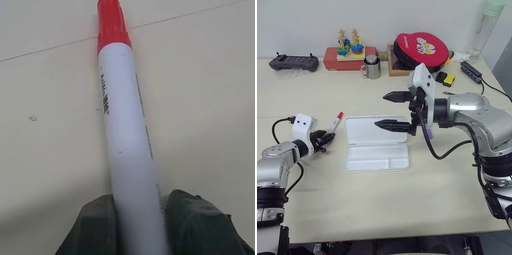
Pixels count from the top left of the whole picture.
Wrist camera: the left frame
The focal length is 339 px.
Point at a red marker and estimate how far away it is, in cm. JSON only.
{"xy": [130, 159], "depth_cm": 10.4}
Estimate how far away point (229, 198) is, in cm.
10.3
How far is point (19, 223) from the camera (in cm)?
10.0
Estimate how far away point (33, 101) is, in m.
0.124
